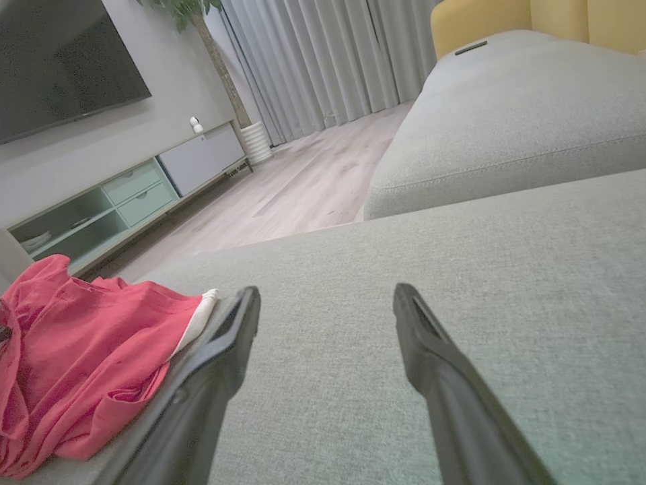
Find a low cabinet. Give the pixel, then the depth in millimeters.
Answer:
(114,208), 1989 millimeters

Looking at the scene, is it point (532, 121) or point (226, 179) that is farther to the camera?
point (226, 179)

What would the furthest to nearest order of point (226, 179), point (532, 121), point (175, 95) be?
point (226, 179) → point (175, 95) → point (532, 121)

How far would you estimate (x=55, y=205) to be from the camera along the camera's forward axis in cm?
176.1

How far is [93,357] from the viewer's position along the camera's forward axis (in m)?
0.244

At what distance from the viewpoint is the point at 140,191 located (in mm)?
2151

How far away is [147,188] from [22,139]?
0.715 metres

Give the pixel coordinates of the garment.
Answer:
(73, 357)

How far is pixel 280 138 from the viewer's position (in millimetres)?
4113

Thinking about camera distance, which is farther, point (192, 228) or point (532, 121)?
point (192, 228)

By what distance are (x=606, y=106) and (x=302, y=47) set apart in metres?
3.597

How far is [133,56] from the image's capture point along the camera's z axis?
104.84 inches

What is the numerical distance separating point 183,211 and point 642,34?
2.799 m

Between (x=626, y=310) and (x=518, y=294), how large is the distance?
0.049 metres

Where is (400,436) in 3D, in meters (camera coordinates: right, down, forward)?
(0.035, 0.089, 0.144)

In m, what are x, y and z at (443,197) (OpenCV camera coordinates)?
(0.192, -0.071, 0.537)

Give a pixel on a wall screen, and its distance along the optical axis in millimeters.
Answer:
(25, 61), 1938 millimeters

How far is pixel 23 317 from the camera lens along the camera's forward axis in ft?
0.866

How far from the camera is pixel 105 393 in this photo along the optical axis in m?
0.222

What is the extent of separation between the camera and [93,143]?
229.4 cm
